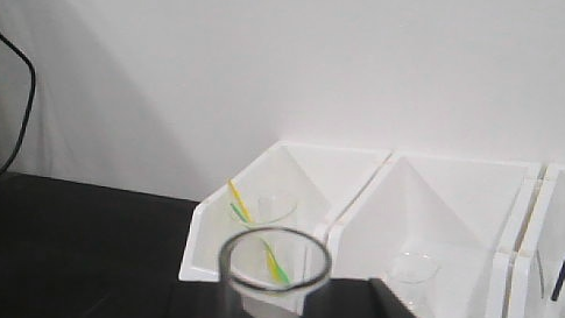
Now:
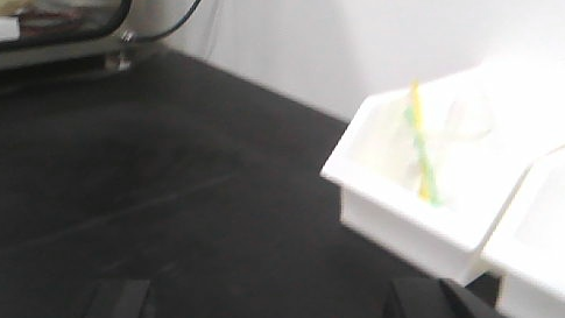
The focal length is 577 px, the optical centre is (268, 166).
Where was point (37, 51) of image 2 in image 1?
out of view
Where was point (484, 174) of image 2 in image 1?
[310, 227]
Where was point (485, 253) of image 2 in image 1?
hidden
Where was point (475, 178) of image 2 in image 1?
[305, 234]
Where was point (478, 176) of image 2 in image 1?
[306, 231]
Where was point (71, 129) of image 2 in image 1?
out of view
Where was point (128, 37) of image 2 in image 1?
out of view
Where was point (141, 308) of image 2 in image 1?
on the gripper
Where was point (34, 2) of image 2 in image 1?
out of view
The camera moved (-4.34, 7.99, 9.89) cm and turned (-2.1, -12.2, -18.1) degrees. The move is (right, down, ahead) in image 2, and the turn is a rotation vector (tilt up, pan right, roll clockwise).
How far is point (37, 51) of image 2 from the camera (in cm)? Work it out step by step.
Same point in image 1: out of view, so can't triangulate
Depth ≈ 84.0 cm
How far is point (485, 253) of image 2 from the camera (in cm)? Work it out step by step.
Same point in image 1: hidden, so can't triangulate
Depth ≈ 42.7 cm
